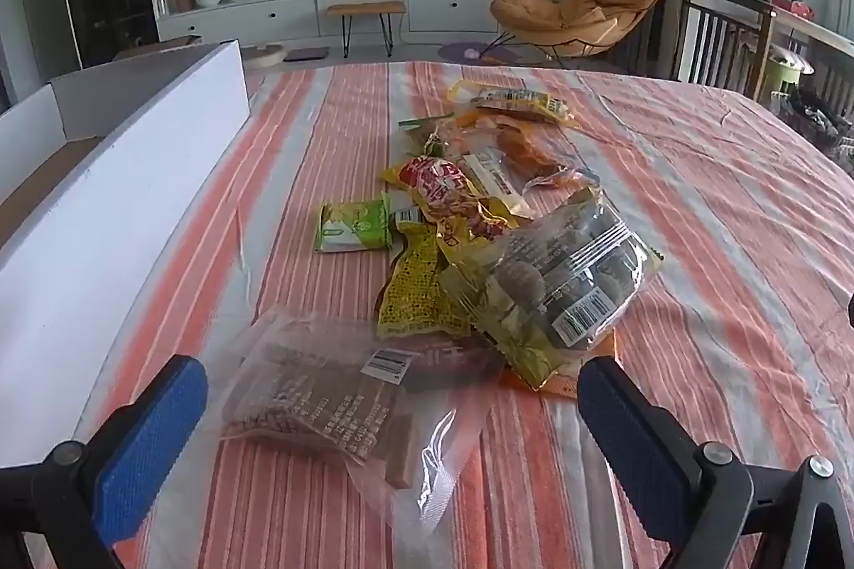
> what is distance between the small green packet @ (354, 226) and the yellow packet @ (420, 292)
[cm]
Around 8.6 centimeters
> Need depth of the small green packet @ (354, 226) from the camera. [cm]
Around 31.4 centimeters
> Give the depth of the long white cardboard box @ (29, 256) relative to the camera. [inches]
Around 6.4 inches
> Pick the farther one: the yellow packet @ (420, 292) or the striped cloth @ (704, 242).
The striped cloth
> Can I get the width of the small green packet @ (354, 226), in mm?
Around 52 millimeters
